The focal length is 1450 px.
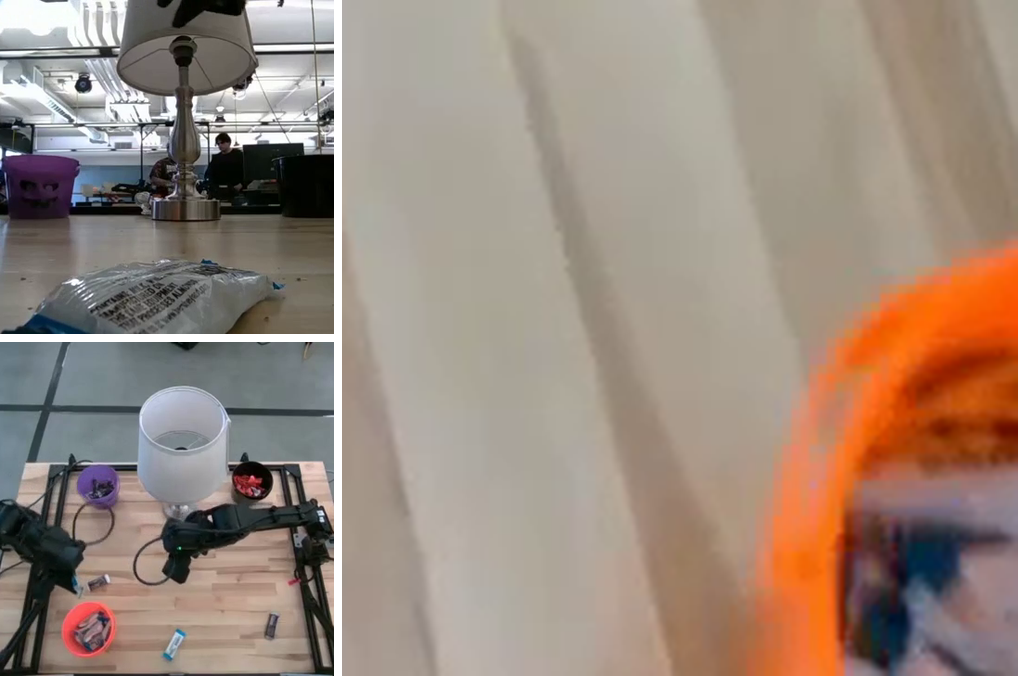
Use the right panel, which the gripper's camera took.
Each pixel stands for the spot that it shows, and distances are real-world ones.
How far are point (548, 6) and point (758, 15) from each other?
51mm

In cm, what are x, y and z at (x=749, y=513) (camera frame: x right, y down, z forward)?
(1.6, 4.0, 33.9)

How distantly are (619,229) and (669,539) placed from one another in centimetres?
7.4

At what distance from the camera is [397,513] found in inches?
12.72

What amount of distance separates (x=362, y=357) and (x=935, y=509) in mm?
124

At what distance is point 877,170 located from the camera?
37.5 cm

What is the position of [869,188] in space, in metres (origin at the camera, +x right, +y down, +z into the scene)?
(0.048, -0.038, 0.374)

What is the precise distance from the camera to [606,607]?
0.33 meters

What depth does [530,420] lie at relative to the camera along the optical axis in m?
0.34

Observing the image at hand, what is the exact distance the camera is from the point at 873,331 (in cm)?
25.0

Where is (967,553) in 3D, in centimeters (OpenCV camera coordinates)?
(5.9, 4.5, 30.0)

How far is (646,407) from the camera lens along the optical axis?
34.2cm

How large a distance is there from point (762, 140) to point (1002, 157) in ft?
0.22

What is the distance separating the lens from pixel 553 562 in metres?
0.33

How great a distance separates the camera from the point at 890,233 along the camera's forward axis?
0.37m

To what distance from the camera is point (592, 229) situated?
1.157 feet
